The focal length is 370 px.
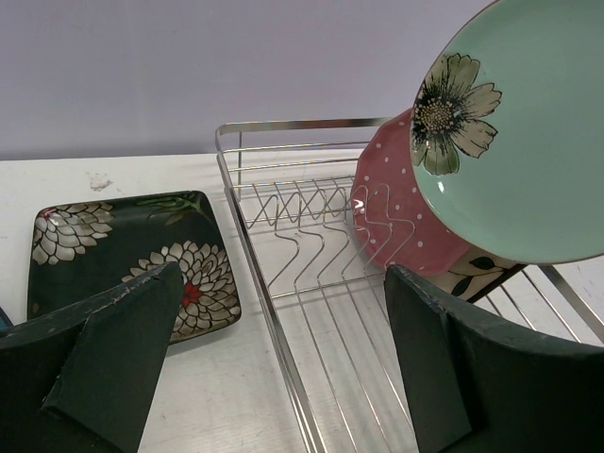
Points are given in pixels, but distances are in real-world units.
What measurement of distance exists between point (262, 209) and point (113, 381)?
414mm

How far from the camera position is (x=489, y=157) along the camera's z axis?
11.88 inches

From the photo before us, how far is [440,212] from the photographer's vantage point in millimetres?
315

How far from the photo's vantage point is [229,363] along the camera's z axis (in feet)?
1.214

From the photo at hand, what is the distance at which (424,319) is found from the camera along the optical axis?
4.09 inches

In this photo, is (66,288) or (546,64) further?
(66,288)

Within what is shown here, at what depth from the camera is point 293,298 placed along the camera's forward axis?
43.3 cm

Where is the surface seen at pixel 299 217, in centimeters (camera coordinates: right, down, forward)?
(0.7, -1.7, 51.4)

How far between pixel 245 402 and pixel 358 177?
310mm

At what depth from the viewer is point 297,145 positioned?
57.7 centimetres

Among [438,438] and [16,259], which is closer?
[438,438]

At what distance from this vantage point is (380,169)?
0.473 metres

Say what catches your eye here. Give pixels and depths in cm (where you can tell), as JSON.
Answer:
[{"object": "dish rack", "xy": [226, 165]}, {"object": "black floral square plate", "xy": [123, 255], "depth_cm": 41.3}, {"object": "pink dotted plate", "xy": [406, 226], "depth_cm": 43.9}]

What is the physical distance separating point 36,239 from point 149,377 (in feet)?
1.152

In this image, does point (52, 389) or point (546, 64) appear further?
point (546, 64)

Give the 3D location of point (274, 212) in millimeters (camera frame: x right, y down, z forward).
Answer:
(-29, -24, 513)

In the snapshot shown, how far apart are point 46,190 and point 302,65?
368 millimetres

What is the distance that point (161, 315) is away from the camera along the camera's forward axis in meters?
0.129
